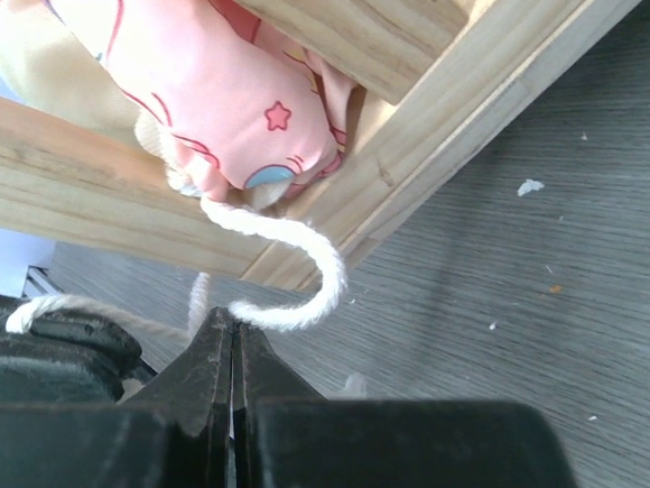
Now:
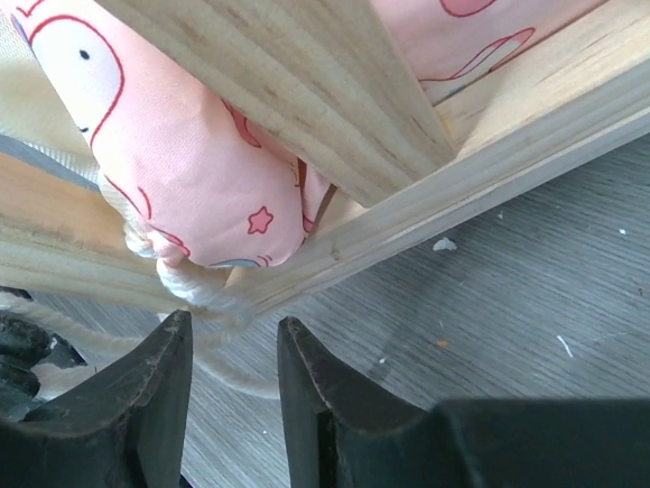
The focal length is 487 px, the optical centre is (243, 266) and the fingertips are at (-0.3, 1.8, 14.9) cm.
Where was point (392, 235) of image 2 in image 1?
[440, 142]
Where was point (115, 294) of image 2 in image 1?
[176, 253]
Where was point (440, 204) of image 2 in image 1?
[480, 91]
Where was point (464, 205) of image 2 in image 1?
[508, 88]
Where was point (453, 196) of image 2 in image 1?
[490, 77]
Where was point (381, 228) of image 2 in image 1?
[423, 132]
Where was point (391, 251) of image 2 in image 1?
[448, 169]
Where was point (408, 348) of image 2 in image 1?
[518, 305]
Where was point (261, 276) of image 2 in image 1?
[317, 215]
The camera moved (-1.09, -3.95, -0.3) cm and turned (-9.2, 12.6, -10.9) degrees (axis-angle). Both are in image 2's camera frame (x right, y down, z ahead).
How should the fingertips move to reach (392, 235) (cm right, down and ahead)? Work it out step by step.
Same point in image 1: (440, 142)
Lens distortion: small
With the camera's turn undone = (440, 142) rotated by (9.2, -12.6, 10.9) degrees = (357, 96)
Disparity in y = 96 - 235 = -139 px
Pixels from centre = 96 - 266 = -170 px
Depth = (focal length · move down - pixels from centre · move ahead) / disparity = (487 · (-3.95) - (-170) · (-0.3)) / (-139) = (-1923.65 - 51) / (-139) = -1974.65 / (-139) = 14.2 cm
Right of the camera = (x - centre x) · depth / focal length = (392 - 243) · 14.2 / 487 = 4.3 cm
Down from the camera = (y - centre y) · depth / focal length = (235 - 266) · 14.2 / 487 = -0.9 cm
Offset = (right, down, depth) - fingertips = (4.3, -0.9, 14.2) - (-0.3, 1.8, 14.9) = (4.6, -2.7, -0.7) cm
Between the fingers? no
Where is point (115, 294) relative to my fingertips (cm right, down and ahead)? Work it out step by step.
Same point in image 1: (176, 253)
Lens distortion: small
With the camera's turn undone = (176, 253) rotated by (9.2, -12.6, 10.9) degrees = (71, 147)
Disparity in y = 147 - 294 = -147 px
Pixels from centre = 147 - 266 = -119 px
Depth = (focal length · move down - pixels from centre · move ahead) / disparity = (487 · (-3.95) - (-119) · (-0.3)) / (-147) = (-1923.65 - 35.7) / (-147) = -1959.35 / (-147) = 13.3 cm
Right of the camera = (x - centre x) · depth / focal length = (115 - 243) · 13.3 / 487 = -3.5 cm
Down from the camera = (y - centre y) · depth / focal length = (294 - 266) · 13.3 / 487 = 0.8 cm
Offset = (right, down, depth) - fingertips = (-3.5, 0.8, 13.3) - (-0.3, 1.8, 14.9) = (-3.2, -1.0, -1.6) cm
Between the fingers? no
